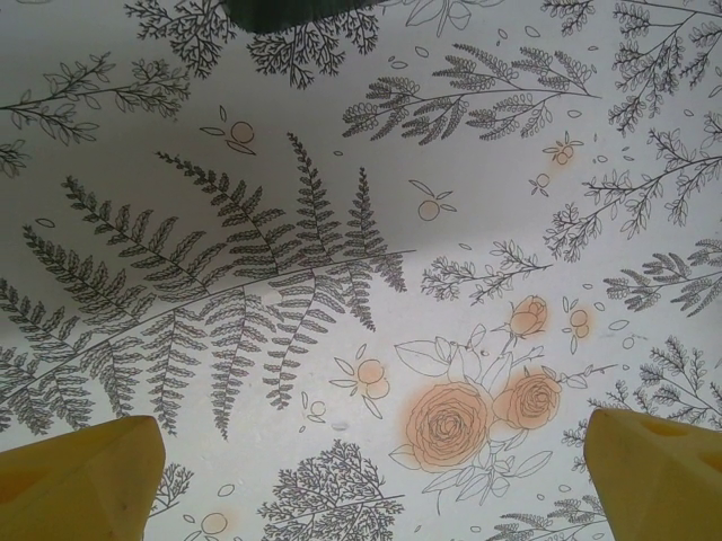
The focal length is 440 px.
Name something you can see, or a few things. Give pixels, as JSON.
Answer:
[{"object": "box", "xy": [296, 12]}]

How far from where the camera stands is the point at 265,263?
0.157 metres

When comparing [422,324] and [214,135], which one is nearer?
[214,135]

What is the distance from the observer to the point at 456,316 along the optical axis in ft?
0.588

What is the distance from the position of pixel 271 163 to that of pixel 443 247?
73 mm

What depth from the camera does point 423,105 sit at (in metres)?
0.164

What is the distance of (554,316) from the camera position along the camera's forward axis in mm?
192

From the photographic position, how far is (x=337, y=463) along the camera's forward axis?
174 millimetres

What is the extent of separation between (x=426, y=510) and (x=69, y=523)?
155 millimetres

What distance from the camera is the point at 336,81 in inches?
6.09

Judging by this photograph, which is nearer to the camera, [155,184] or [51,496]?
[51,496]

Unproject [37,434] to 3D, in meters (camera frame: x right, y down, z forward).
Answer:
(-0.109, 0.054, 0.145)

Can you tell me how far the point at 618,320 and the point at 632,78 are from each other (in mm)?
107

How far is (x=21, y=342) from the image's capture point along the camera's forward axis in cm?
14.0

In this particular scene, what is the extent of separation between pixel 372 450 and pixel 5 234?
0.487 ft

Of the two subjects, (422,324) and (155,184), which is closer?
(155,184)

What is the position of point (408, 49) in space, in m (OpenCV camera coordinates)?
(0.016, -0.081, 0.160)

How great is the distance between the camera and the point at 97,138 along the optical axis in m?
0.138
